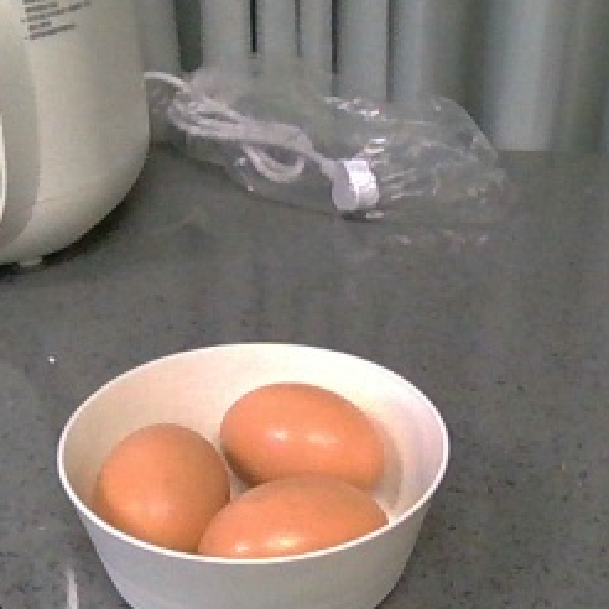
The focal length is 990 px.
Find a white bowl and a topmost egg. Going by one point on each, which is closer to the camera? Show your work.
White bowl: pixel (214, 602), depth ≈ 26.9 cm
Topmost egg: pixel (290, 429), depth ≈ 32.6 cm
Compare the depths: 26.9 < 32.6
Answer: white bowl
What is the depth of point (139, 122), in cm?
57.2
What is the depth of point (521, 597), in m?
0.309
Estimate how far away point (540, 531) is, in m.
0.338
